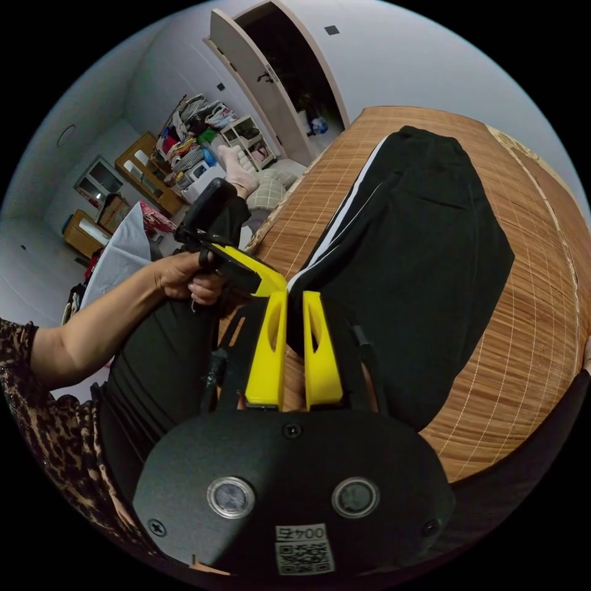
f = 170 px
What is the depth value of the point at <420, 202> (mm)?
Its depth is about 213 millimetres.
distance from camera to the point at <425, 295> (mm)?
177 millimetres.
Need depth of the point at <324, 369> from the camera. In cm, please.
Approximately 7.0 centimetres.
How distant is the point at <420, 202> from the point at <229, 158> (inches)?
27.3 inches or so.
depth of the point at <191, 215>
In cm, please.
I'd say 20.2 centimetres.
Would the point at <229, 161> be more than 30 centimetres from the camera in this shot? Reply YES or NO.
YES
